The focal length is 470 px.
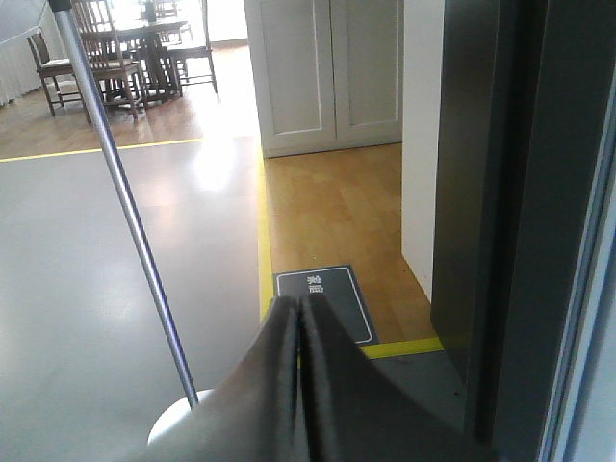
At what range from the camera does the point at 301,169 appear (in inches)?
113.50

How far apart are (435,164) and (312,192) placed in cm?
120.1

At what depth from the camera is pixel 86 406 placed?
4.450 ft

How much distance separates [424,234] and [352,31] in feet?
5.571

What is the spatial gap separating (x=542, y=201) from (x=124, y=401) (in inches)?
53.46

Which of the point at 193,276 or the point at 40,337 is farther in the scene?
the point at 193,276

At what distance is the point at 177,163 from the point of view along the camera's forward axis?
319.6 cm

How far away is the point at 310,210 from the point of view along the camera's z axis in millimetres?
2360

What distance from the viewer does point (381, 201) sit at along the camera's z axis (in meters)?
2.365

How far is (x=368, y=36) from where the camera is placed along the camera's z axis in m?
2.863

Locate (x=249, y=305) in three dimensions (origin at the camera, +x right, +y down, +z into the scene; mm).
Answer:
(-167, 339, 1696)

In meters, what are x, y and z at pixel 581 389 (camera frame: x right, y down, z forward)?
(0.194, 0.122, 0.326)

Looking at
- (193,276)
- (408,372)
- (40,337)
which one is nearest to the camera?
(408,372)

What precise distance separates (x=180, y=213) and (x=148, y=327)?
925 millimetres

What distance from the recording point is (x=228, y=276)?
6.185 feet

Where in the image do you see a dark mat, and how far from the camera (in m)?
[322,299], 0.112 m

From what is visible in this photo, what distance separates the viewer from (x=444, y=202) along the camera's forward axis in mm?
1263

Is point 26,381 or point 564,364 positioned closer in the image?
point 564,364

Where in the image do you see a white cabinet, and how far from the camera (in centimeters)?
(327,67), 292.5 centimeters
